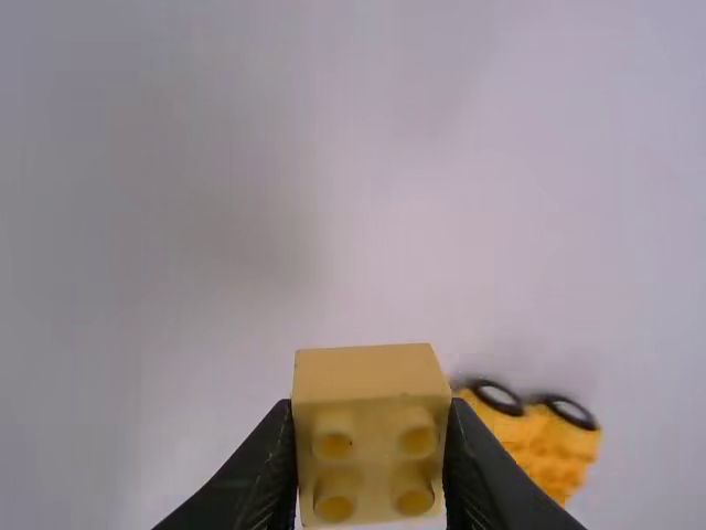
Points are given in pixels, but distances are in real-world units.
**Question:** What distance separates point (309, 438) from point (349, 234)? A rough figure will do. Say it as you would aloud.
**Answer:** four inches

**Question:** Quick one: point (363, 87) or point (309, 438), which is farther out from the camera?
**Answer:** point (363, 87)

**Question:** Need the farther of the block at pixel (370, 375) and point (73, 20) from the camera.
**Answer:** point (73, 20)

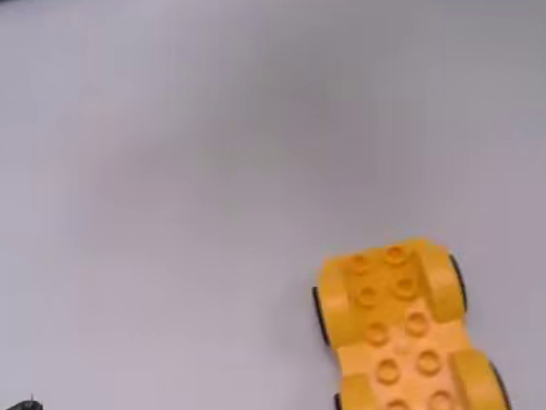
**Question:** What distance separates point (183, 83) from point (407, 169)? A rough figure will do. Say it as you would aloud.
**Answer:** seven inches

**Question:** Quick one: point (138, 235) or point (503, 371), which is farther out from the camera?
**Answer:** point (138, 235)

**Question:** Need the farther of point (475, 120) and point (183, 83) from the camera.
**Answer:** point (183, 83)

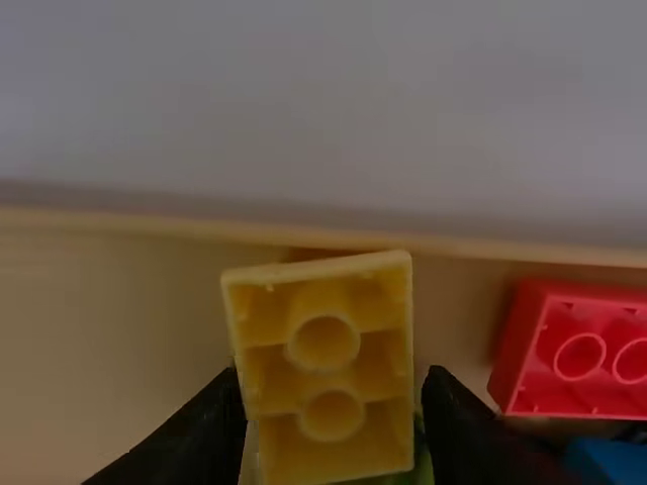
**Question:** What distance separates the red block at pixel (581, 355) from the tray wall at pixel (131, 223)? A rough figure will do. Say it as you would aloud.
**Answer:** four inches

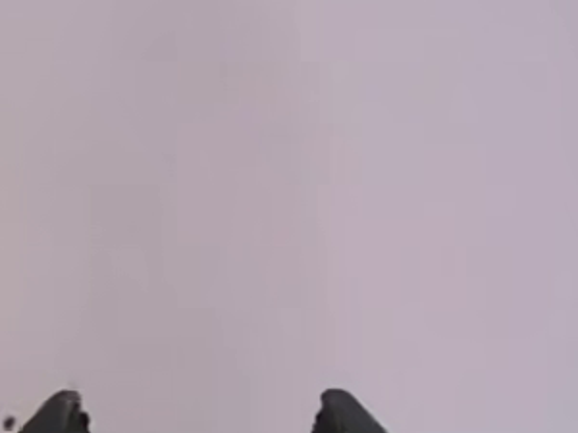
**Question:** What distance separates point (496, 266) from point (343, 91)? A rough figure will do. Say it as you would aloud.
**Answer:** four inches

